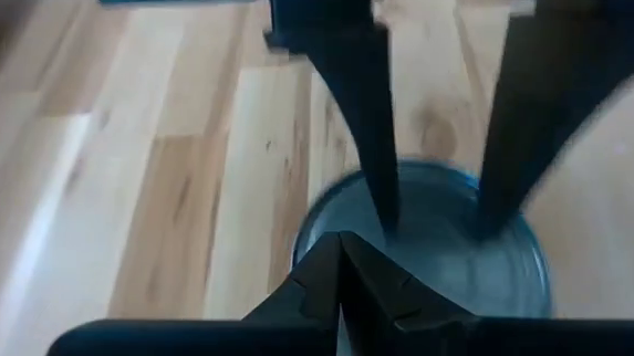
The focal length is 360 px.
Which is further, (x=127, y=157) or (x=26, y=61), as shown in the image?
(x=26, y=61)

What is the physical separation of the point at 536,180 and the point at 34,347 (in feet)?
0.680

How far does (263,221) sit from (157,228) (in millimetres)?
52

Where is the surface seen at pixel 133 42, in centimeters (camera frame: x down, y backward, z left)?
(-9.1, -23.8, 12.3)

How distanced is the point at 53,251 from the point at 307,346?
0.185m

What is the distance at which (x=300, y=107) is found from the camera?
0.199m

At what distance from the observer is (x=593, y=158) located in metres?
0.171

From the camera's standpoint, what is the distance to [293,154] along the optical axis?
18.5cm

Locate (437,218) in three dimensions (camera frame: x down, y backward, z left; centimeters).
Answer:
(1.6, -14.0, -4.7)

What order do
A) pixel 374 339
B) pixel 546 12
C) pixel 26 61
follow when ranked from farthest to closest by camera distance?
1. pixel 26 61
2. pixel 546 12
3. pixel 374 339

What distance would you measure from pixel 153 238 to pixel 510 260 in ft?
0.502

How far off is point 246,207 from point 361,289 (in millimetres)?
107

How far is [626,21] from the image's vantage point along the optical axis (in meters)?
0.091

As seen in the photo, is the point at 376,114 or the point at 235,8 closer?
the point at 376,114

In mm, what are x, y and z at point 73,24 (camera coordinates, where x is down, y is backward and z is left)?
(-109, -252, 174)

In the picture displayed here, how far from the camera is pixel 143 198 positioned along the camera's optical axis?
7.04 inches

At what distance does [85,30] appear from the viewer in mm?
248

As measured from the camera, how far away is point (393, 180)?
0.416 feet

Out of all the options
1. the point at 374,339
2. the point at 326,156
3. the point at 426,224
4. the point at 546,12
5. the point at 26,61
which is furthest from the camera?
the point at 26,61

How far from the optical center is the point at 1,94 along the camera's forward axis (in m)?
0.223

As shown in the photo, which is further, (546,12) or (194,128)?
(194,128)

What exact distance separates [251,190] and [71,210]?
9.4 cm

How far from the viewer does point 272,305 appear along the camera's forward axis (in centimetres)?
6.1
